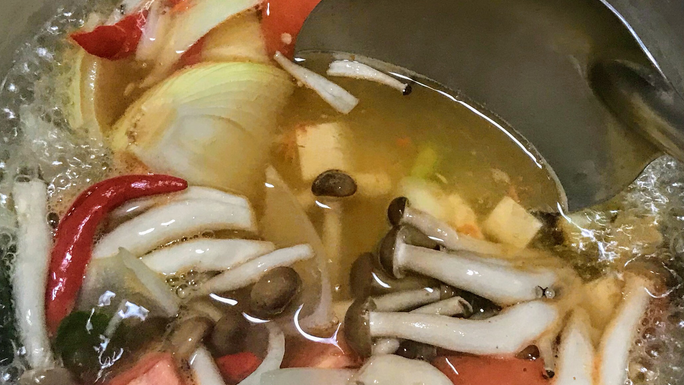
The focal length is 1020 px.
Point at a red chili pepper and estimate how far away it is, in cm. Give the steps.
Position in the image: (86, 230)
Edges: (47, 328), (137, 174)
Size in pixels = √((137 - 47)² + (328 - 174)²) = 178 px
True size ≈ 4.2 cm
Distance = focal length × true size / size in pixels = 1020 × 4.2 / 178 = 24.1 cm
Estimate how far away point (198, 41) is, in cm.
26.8
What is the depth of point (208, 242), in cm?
24.5
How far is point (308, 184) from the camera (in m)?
0.26
